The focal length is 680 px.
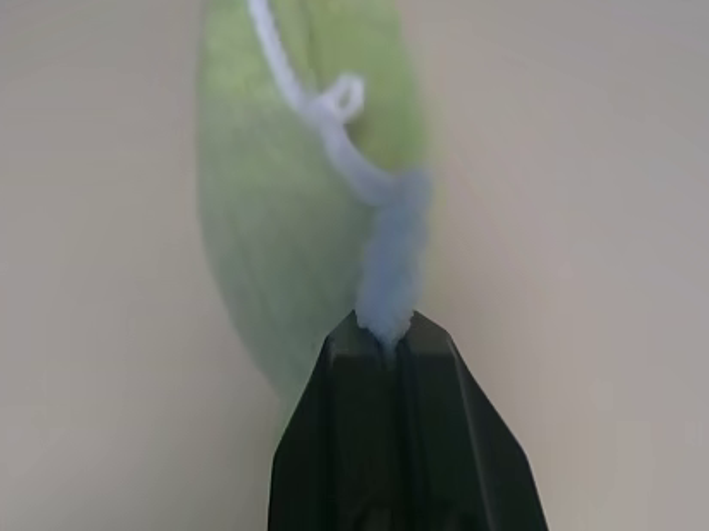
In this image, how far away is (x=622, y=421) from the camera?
0.972ft

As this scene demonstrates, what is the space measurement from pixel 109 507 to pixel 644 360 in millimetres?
238

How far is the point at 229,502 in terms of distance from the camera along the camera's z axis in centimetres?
25.0

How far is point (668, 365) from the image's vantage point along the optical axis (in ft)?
1.022

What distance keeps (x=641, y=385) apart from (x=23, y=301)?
27.1 centimetres

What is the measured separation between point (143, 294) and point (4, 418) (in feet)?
0.237

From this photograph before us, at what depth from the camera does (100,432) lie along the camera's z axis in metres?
0.256

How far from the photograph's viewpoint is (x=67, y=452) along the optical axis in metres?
0.250

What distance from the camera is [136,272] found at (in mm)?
288

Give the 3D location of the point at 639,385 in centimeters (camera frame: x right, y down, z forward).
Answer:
(12.7, 5.4, 30.5)

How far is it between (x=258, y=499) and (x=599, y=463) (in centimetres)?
14.4

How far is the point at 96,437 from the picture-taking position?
0.835ft

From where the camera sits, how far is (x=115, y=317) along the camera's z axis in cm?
27.9

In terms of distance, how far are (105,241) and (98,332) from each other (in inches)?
1.64

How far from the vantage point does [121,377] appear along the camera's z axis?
267 mm

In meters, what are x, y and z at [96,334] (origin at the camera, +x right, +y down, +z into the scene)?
(-0.107, 0.028, 0.275)

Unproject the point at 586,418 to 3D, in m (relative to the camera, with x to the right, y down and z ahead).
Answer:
(0.100, 0.066, 0.294)

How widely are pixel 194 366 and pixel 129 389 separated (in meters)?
0.027
